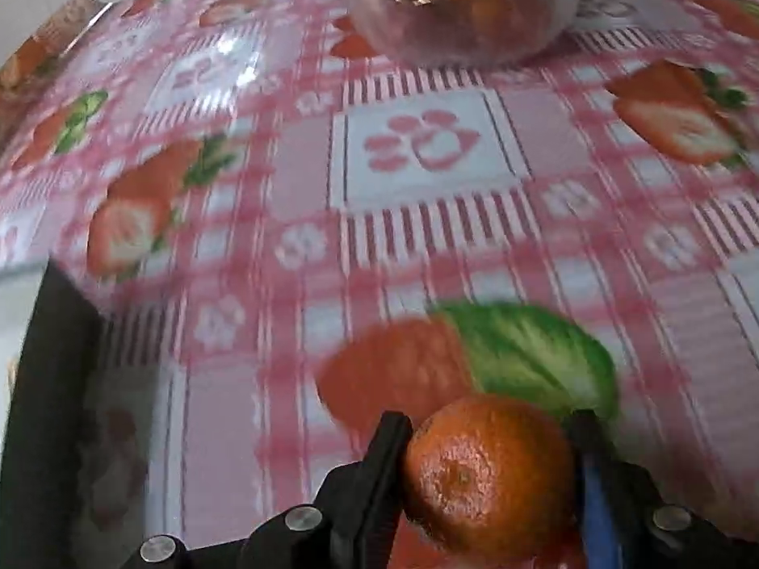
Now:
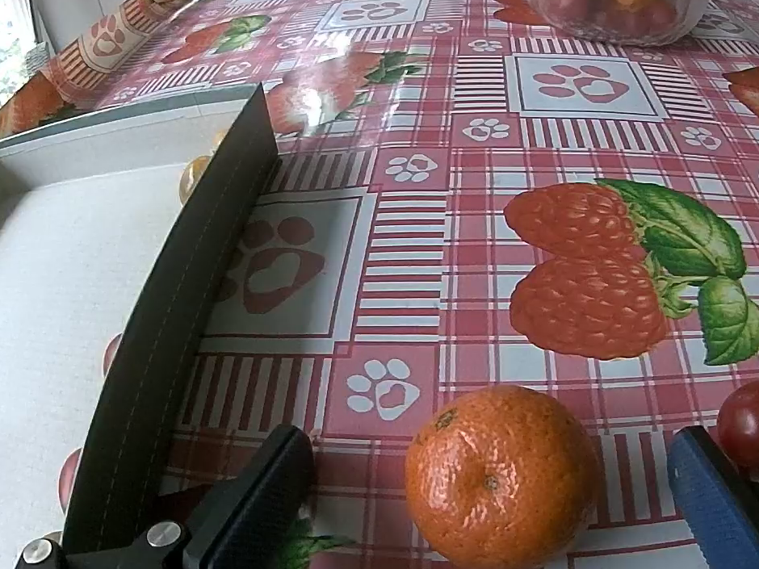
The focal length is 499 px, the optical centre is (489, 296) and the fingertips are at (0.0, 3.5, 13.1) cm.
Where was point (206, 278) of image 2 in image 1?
[50, 495]
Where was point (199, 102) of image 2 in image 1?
[5, 278]
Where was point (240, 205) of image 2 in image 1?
[65, 399]
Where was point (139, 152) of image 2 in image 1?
out of view
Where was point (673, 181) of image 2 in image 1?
[527, 285]
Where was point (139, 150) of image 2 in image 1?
out of view
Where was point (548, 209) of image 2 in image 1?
[366, 368]
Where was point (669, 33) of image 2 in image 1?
[533, 42]
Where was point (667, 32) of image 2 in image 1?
[529, 42]
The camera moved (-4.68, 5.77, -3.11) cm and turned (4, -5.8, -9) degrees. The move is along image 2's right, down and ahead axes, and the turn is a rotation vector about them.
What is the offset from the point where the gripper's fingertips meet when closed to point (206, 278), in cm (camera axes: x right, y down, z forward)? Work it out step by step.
In image 1: (50, 495)
Lens distortion: too large to triangulate
Depth ~ 14.4 cm
Right of the camera ~ -9.2 cm
Down from the camera ~ -0.6 cm
Offset = (right, down, depth) - fingertips = (-9.2, -0.6, 14.4) - (0.0, 3.5, 13.1) = (-9.2, -4.1, 1.3) cm
Would the fingertips close on that exact spot? no
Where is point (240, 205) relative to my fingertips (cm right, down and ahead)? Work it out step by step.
In image 1: (65, 399)
Lens distortion: too large to triangulate
Depth ~ 16.7 cm
Right of the camera ~ -9.3 cm
Down from the camera ~ -3.4 cm
Offset = (right, down, depth) - fingertips = (-9.3, -3.4, 16.7) - (0.0, 3.5, 13.1) = (-9.3, -6.9, 3.6) cm
Would the fingertips close on that exact spot? no
